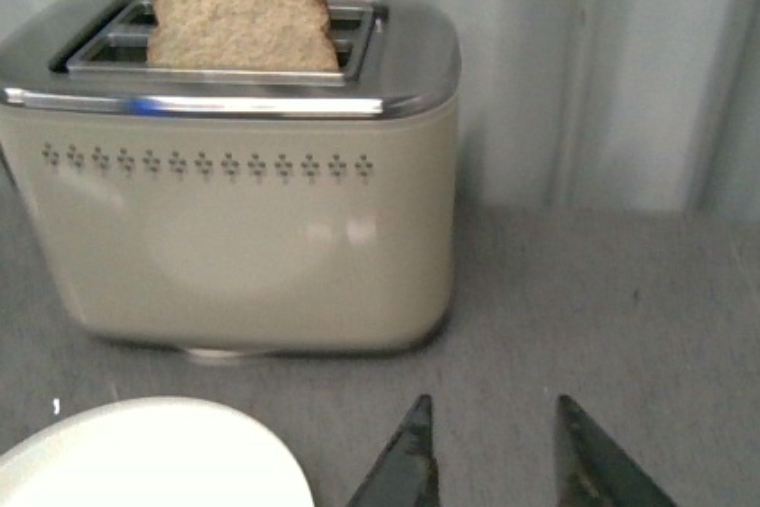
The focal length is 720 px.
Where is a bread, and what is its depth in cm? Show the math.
Pixel: (229, 11)
Edges: (156, 12), (328, 15)
Span in pixels = √((328 - 156)² + (15 - 12)²) = 172 px
True span ≈ 9.0 cm
Depth = focal length · true span / span in pixels = 720 · 9.0 / 172 = 37.7 cm
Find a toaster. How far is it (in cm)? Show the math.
Pixel: (216, 209)
Edges: (7, 166), (453, 178)
Span in pixels = √((453 - 7)² + (178 - 166)²) = 446 px
True span ≈ 24.0 cm
Depth = focal length · true span / span in pixels = 720 · 24.0 / 446 = 38.7 cm
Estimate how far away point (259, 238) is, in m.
0.388
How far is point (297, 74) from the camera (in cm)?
36.2
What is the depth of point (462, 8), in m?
0.528
